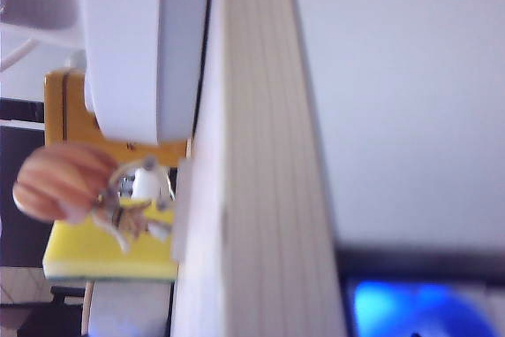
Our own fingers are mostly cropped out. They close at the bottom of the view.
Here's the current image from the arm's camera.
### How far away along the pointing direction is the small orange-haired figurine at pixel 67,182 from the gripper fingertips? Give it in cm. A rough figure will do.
Approx. 13 centimeters.

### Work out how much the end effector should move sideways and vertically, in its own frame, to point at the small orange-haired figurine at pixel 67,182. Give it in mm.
Move 117 millimeters left and 38 millimeters down.

